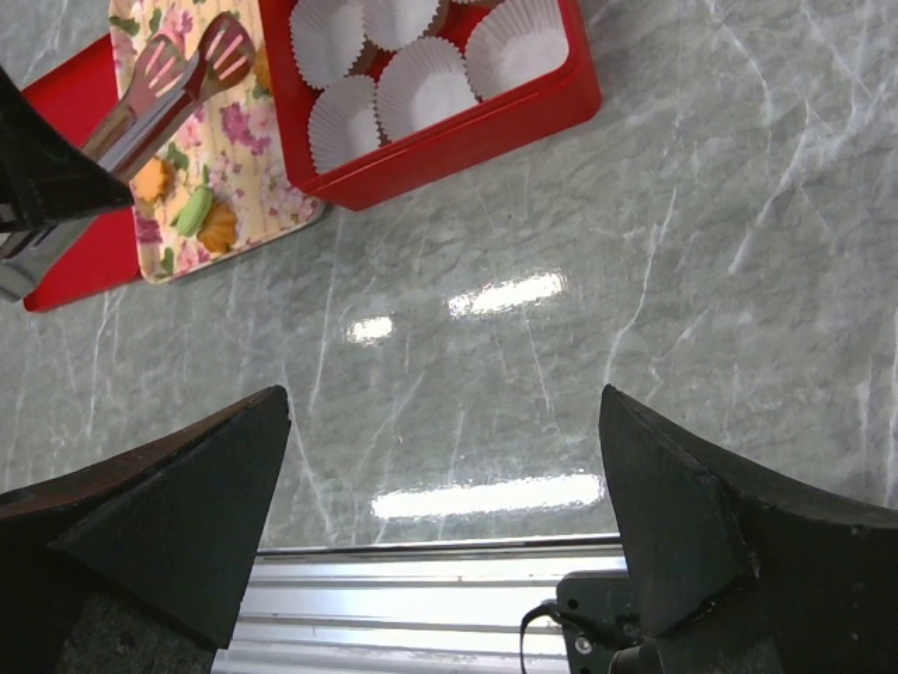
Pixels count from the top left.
1. From the camera's view, is it false that the orange cookie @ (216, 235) is to the left of the gripper?
No
2. To tow the orange cookie closer to the centre of the photo, which side of it should the rope be tied to, left or right?
Right
